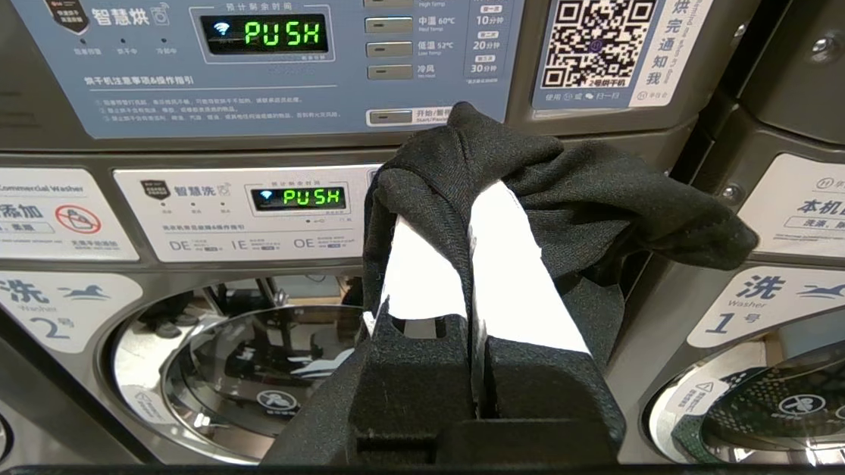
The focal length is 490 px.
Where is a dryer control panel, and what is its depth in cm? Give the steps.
Location: (261, 51)
Edge pixels: (45, 58), (514, 54)
Span in pixels = sqrt((514 - 45)^2 + (58 - 54)^2) = 469 px
Physical span: about 27.4 cm
Distance from the camera = focal length * physical span / span in pixels = 490 * 27.4 / 469 = 28.6 cm
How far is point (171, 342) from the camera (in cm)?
53.1
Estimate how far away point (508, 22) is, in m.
0.286
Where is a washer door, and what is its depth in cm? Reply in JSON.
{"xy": [261, 368], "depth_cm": 59.5}
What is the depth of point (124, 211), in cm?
37.6
